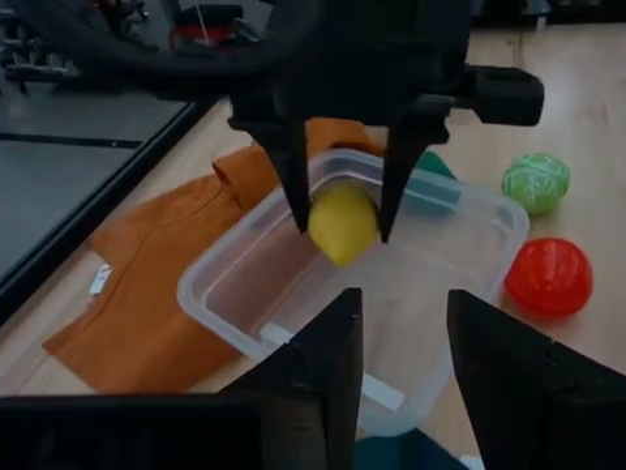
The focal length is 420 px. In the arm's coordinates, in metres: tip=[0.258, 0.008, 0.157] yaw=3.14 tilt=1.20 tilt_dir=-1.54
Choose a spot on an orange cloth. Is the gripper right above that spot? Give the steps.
Orange cloth: pixel (144, 287)
Where the gripper would land: below the image
Offset right in the image ≈ -0.203 m
Offset up in the image ≈ 0.155 m
Image right, in the arm's axes = (cos(yaw), sin(yaw)) = (cos(3.14), sin(3.14)) = (-1.000, 0.002)
Image up, in the arm's axes = (-sin(yaw), cos(yaw)) = (-0.002, -1.000)
Move = offset right × image right + offset up × image up = -0.203 × (-1.000, 0.002) + 0.155 × (-0.002, -1.000) = (0.203, -0.155) m
Target = tip + move = (0.258, 0.008) + (0.203, -0.155) = (0.461, -0.147) m
Length of the move = √(0.203² + (-0.155)²) = 0.255 m
Lined up (within 0.02 m)? 0.255 ≥ 0.02, so no
